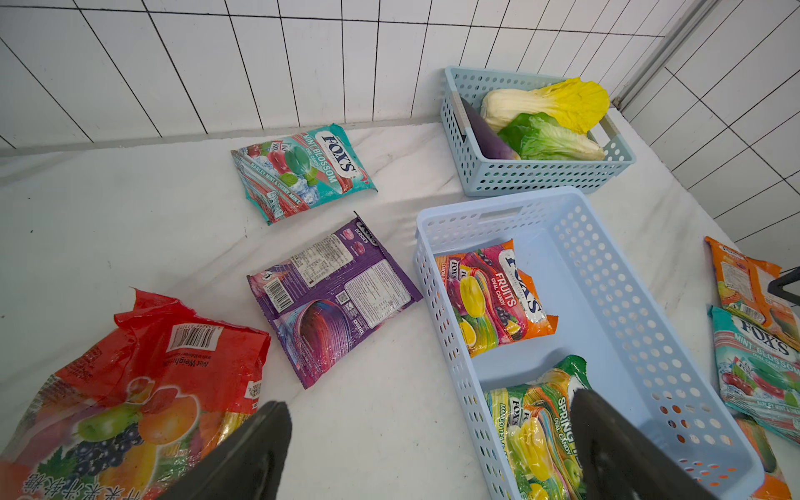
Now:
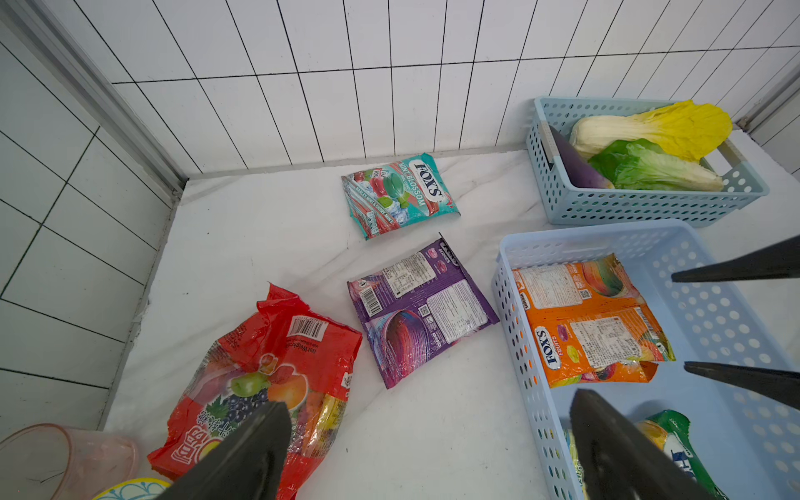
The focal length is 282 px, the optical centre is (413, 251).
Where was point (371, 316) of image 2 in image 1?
[281, 312]
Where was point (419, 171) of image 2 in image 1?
[328, 144]
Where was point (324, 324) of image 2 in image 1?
[217, 329]
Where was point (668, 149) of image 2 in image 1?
[562, 122]
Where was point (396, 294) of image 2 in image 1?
[309, 283]
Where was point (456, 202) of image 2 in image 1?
[371, 177]
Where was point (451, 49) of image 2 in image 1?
[352, 4]
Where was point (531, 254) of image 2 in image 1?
[448, 227]
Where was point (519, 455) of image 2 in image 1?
[447, 425]
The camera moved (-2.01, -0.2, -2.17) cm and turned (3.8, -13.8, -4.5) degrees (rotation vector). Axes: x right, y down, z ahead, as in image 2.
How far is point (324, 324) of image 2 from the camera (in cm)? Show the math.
Match in image 1: (217, 329)
Lens distortion: small
With the camera's turn undone = (217, 329) rotated by (-3.8, 13.8, 4.5) degrees = (297, 327)
Shift in x = 297 - 324 = -27 px
Pixels from centre = 297 - 413 = -116 px
Depth = (focal length × move right - pixels from centre × move ahead) / shift = (282 × (-2.01) - (-116) × (-2.17)) / (-27) = (-566.82 - 251.72) / (-27) = -818.54 / (-27) = 30.3 cm
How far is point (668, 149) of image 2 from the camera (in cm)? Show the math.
Match in image 1: (562, 122)
Lens distortion: small, but non-square pixels can throw off triangulation
Estimated depth ≈ 43.7 cm
